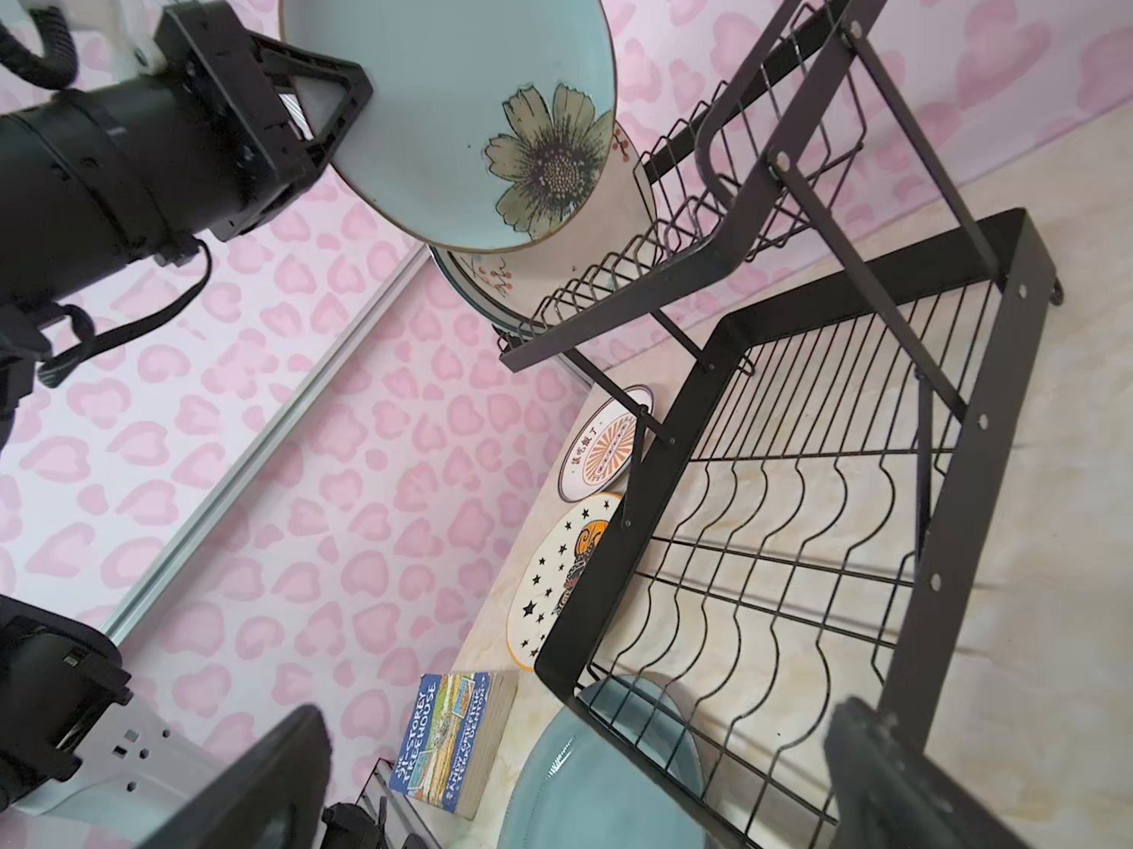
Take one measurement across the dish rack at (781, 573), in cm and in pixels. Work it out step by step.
Physical span ~ 33.6 cm
Edges: (503, 337), (998, 488)
Apparent span = sqrt((998 - 503)**2 + (488 - 337)**2) = 518 px
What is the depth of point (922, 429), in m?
0.274
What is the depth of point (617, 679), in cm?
43.8
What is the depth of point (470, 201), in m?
0.326
